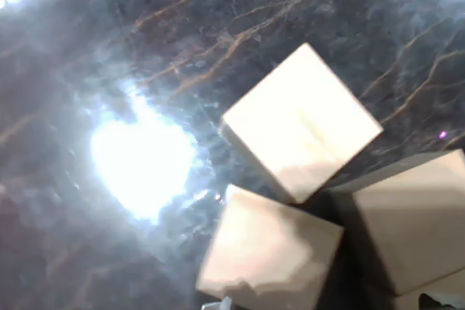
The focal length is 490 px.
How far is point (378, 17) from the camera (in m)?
0.309
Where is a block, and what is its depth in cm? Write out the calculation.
Location: (299, 125)
Opposite edges: (256, 164), (345, 85)
Span in the image = sqrt((345 - 256)^2 + (164 - 85)^2) = 119 px
Actual span: about 6.1 cm
Depth = focal length * actual span / span in the image = 490 * 6.1 / 119 = 25.1 cm
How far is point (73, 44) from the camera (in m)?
0.303
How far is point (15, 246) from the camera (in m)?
0.303
